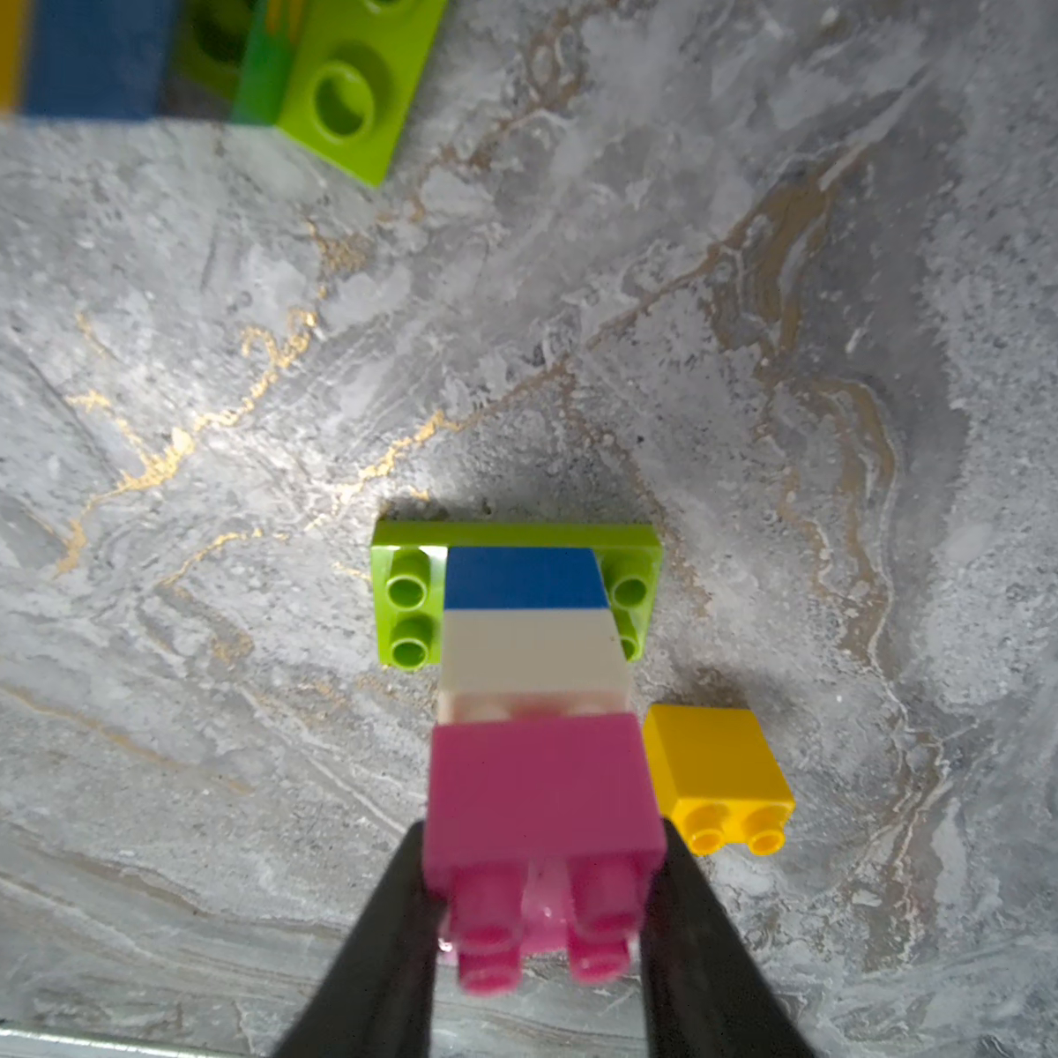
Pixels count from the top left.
**Question:** To get to the yellow brick located at (722, 791), which way along the depth axis does the pink brick located at (546, 839) move, closer to the camera or farther from it?
**Answer:** farther

**Question:** Is the pink brick located at (546, 839) narrow enough for a 10 mm grip?
**Answer:** no

**Question:** Which way must the pink brick located at (546, 839) move to reach the yellow brick located at (722, 791), left or right?
**Answer:** right

